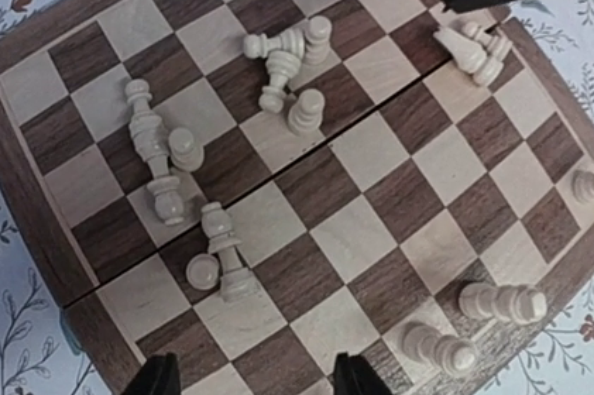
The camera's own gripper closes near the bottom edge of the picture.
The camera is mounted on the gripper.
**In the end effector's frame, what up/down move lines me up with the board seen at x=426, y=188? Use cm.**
down: 3.0

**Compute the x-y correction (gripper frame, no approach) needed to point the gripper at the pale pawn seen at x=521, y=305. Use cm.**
right: 10.1, down: 4.1

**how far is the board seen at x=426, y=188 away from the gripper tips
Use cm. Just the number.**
15.0

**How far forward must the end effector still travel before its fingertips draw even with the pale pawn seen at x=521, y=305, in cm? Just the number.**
5.2

